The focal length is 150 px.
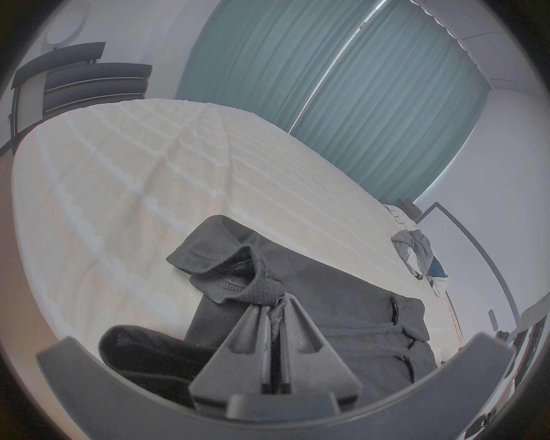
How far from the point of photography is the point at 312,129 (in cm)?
137.4

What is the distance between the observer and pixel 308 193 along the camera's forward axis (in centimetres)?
38.8

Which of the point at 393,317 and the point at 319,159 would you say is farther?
the point at 319,159

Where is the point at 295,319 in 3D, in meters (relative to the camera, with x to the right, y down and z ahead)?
(0.010, 0.048, 0.063)

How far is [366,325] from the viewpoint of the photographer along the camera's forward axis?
15.7cm

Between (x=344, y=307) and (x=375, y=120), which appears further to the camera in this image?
(x=375, y=120)

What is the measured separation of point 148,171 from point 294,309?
9.18 inches

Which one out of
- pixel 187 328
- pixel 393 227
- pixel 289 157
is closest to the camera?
pixel 187 328

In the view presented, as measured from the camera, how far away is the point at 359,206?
635 mm

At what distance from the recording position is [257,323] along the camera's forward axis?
0.063 meters

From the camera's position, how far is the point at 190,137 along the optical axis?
0.278m

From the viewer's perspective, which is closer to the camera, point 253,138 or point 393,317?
point 393,317

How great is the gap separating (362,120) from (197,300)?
178.9 centimetres

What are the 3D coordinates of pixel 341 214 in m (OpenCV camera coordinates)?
(0.195, -0.015, 0.411)

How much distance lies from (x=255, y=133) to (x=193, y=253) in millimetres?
598

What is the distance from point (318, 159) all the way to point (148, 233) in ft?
3.338

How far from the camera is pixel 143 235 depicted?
0.376ft

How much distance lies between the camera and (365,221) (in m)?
0.519

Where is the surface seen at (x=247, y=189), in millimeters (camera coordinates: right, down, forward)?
(-47, -54, 256)

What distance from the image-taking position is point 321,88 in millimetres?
1125

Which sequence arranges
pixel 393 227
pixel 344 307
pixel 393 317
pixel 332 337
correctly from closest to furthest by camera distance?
pixel 332 337 → pixel 344 307 → pixel 393 317 → pixel 393 227

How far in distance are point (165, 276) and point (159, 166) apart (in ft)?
0.536

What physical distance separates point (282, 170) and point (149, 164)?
0.314 meters
